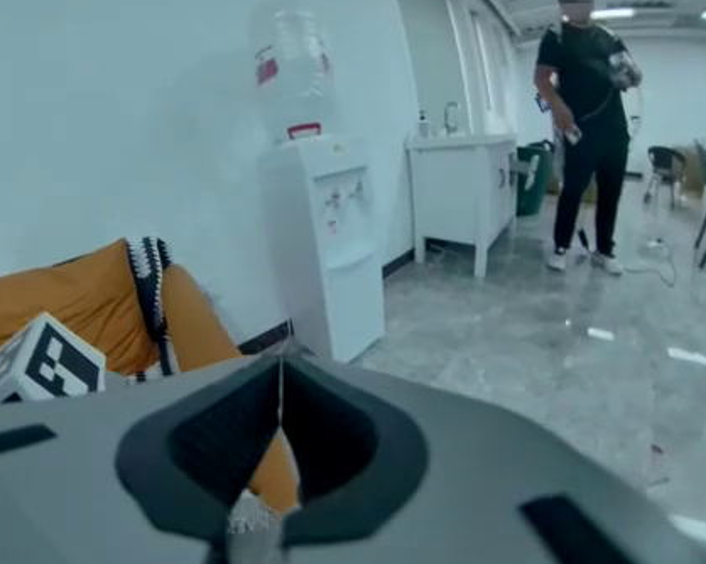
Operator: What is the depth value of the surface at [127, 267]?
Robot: Roughly 516mm.
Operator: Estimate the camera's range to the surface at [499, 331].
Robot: About 1097mm.
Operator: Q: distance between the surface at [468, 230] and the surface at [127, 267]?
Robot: Close to 1597mm.
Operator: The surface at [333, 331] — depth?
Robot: 920mm or so.
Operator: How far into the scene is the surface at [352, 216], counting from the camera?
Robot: Roughly 818mm from the viewpoint.
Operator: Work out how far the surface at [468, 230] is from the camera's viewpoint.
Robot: Roughly 1446mm.
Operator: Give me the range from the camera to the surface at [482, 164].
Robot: I'd estimate 1223mm.
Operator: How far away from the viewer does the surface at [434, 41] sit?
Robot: Looks like 1619mm.
